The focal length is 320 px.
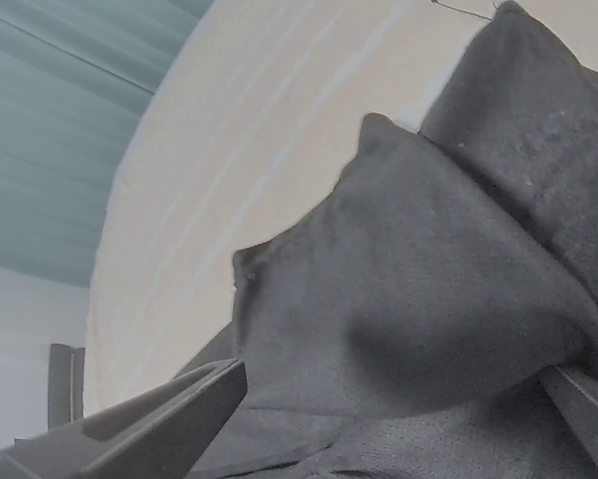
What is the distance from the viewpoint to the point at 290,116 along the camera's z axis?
0.245m

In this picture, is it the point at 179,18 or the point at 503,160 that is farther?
the point at 179,18

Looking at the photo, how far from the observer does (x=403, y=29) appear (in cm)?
16.7

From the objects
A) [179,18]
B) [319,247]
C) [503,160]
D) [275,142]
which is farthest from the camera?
[179,18]

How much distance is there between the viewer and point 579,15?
0.082 meters

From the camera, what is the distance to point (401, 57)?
6.43 inches

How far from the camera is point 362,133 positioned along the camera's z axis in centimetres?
16.4

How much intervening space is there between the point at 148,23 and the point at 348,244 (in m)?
1.630

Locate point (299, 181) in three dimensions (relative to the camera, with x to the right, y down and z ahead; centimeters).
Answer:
(0.0, -3.7, 21.0)

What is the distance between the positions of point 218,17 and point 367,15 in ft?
2.280

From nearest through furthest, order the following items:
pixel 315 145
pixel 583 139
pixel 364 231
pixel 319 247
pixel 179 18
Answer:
pixel 583 139, pixel 364 231, pixel 319 247, pixel 315 145, pixel 179 18

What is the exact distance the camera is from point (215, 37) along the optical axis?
62.1 cm

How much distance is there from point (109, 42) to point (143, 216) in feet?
4.045

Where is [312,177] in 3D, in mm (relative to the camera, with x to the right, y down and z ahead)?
(8, -39, 200)

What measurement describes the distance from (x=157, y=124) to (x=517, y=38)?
35.44 inches

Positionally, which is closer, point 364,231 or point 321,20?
point 364,231

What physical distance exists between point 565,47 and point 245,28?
48.4 centimetres

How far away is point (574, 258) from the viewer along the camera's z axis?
73 millimetres

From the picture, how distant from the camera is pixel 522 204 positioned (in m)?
0.090

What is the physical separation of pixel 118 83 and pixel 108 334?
4.235 feet

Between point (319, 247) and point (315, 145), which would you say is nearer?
point (319, 247)

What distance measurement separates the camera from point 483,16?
12.2cm

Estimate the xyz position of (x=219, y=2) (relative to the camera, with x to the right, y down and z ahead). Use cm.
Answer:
(-28.1, -70.4, 83.8)
